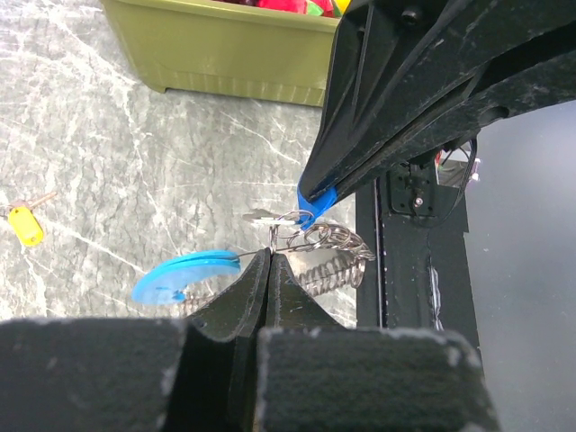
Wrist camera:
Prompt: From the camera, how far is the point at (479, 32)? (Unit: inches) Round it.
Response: Somewhere near 3 inches.

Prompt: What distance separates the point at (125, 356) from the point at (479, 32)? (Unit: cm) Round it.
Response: roughly 10 centimetres

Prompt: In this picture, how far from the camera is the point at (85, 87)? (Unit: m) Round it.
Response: The camera is 0.47 metres from the point at (85, 87).

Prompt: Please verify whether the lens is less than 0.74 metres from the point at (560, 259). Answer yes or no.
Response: Yes

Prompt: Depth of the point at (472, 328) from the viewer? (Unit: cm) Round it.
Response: Roughly 43 centimetres.

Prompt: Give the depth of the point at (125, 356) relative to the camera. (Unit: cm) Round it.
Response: Depth: 3 centimetres.

